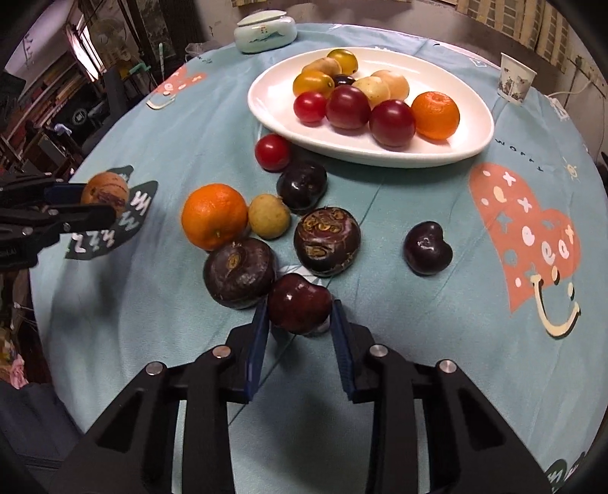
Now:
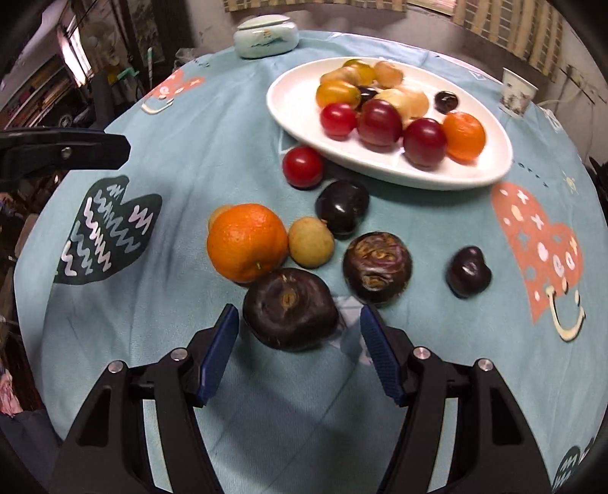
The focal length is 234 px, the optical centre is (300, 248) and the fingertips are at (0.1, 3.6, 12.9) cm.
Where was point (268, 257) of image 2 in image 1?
[225, 227]
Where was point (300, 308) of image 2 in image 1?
[240, 269]
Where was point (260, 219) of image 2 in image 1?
[219, 195]
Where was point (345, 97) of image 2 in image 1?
[318, 86]
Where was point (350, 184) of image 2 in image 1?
[309, 165]
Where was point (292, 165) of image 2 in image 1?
[261, 150]
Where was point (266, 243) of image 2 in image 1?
[222, 214]
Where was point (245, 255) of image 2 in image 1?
[204, 225]
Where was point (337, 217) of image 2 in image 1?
[291, 194]
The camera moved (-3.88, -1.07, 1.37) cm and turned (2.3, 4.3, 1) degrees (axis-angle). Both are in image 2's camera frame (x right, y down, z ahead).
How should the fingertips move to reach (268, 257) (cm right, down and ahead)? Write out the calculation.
Same point in image 1: (225, 227)
Lens distortion: small
Without the rotation = (225, 227) rotated by (-2.3, -4.3, -1) degrees = (205, 237)
Shift in x = 205 − 268 = -63 px
Pixels from centre = 205 − 300 = -95 px
Depth = (focal length × move right − pixels from centre × move ahead) / shift = (234 × (-3.88) − (-95) × 1.37) / (-63) = (-907.92 − (-130.15)) / (-63) = -777.77 / (-63) = 12.3 cm
Right of the camera = (x − centre x) × depth / focal length = (268 − 300) × 12.3 / 234 = -1.7 cm
Down from the camera = (y − centre y) × depth / focal length = (257 − 248) × 12.3 / 234 = 0.5 cm
From the fingertips = (right, down, depth) − fingertips = (-1.7, 0.5, 12.3) − (0.1, 3.6, 12.9) = (-1.8, -3.1, -0.6) cm
Would closing now pinch that exact spot? no
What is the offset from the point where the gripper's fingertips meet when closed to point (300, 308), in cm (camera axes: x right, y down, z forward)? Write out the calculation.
Same point in image 1: (240, 269)
Lens distortion: small
Without the rotation = (240, 269) rotated by (-2.3, -4.3, -1) degrees = (221, 280)
Shift in x = 221 − 300 = -79 px
Pixels from centre = 221 − 300 = -79 px
Depth = (focal length × move right − pixels from centre × move ahead) / shift = (234 × (-3.88) − (-79) × 1.37) / (-79) = (-907.92 − (-108.23)) / (-79) = -799.69 / (-79) = 10.1 cm
Right of the camera = (x − centre x) × depth / focal length = (300 − 300) × 10.1 / 234 = 0.0 cm
Down from the camera = (y − centre y) × depth / focal length = (308 − 248) × 10.1 / 234 = 2.6 cm
From the fingertips = (right, down, depth) − fingertips = (0.0, 2.6, 10.1) − (0.1, 3.6, 12.9) = (-0.1, -1.0, -2.8) cm
Would closing now pinch that exact spot? maybe
